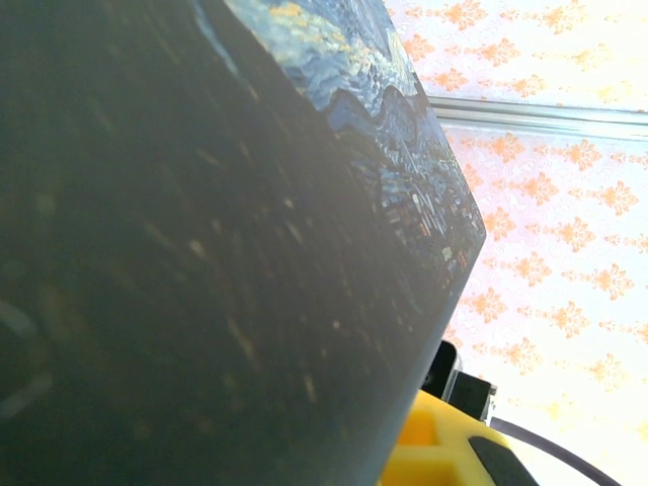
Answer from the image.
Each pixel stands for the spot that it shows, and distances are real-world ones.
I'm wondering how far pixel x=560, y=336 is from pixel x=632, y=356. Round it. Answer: roughly 10 cm
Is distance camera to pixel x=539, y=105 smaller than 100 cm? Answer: yep
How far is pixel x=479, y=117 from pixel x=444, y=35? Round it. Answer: roughly 18 cm
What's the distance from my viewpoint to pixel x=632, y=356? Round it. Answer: roughly 60 cm
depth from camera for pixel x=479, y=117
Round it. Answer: roughly 71 cm
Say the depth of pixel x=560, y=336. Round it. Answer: roughly 63 cm
